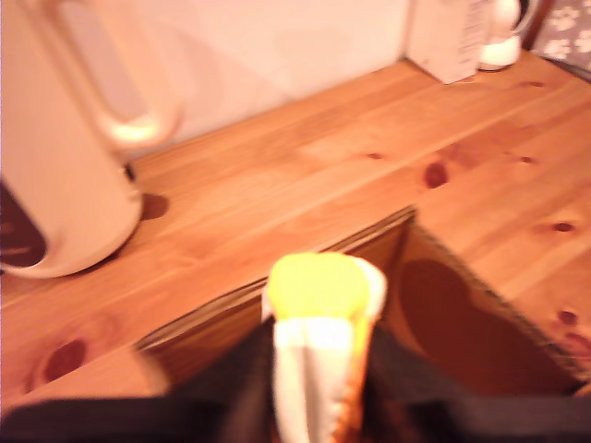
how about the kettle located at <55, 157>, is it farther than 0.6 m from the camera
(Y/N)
N.
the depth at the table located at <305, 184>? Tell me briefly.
The table located at <305, 184> is at a depth of 0.468 m.
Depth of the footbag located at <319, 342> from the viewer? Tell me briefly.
The distance from the camera to the footbag located at <319, 342> is 0.091 m.
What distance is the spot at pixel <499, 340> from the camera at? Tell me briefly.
Along the camera's viewing axis, the spot at pixel <499, 340> is 0.210 m out.
